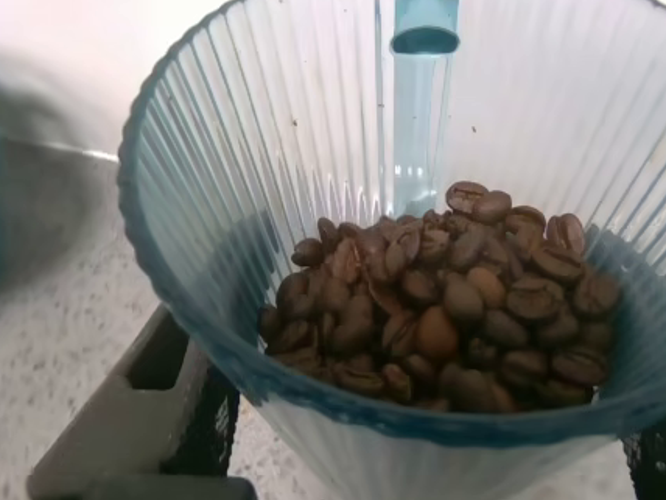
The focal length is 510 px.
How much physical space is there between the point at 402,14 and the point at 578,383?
3.81 inches

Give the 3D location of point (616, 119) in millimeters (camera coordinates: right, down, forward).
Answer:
(66, -31, 113)

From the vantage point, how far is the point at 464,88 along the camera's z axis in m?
0.134

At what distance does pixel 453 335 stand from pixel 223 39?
78mm

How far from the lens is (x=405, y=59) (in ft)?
0.434

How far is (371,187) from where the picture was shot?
147 mm

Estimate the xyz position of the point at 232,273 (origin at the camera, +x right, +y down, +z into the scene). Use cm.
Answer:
(-2.2, 0.5, 11.3)

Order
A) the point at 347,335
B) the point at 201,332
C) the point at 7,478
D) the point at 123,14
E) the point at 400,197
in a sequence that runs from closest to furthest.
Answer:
the point at 201,332, the point at 347,335, the point at 400,197, the point at 7,478, the point at 123,14

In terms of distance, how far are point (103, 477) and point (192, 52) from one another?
0.076m

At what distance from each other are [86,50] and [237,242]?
0.799 ft

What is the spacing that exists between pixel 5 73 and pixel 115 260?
0.446 ft

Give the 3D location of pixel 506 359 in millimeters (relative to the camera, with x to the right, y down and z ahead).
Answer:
(37, 23, 103)

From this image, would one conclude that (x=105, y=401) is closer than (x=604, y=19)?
Yes

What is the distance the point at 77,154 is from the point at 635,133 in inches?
13.92

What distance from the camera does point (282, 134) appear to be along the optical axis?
12.6 centimetres

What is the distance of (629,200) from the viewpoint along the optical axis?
0.112 meters

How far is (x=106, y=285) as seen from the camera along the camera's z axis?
0.974 ft

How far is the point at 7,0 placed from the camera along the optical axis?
0.288 m

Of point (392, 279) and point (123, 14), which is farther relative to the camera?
point (123, 14)

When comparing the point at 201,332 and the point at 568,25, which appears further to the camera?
the point at 568,25

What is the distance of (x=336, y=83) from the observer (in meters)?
0.130

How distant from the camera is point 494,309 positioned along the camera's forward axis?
0.108 metres

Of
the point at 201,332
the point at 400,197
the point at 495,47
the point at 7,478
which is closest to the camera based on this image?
the point at 201,332
